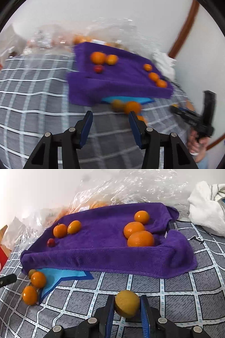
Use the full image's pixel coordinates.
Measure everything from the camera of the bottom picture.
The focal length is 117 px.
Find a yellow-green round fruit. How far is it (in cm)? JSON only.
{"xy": [126, 303], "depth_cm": 10.5}
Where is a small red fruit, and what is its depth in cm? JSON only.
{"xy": [51, 242], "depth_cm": 25.1}
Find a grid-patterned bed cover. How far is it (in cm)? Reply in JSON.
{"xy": [191, 306], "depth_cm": 11.4}
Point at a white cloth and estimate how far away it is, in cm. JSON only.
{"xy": [212, 209], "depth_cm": 16.8}
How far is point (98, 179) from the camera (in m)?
0.339
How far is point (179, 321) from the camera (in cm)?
10.6
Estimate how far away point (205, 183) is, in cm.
19.7
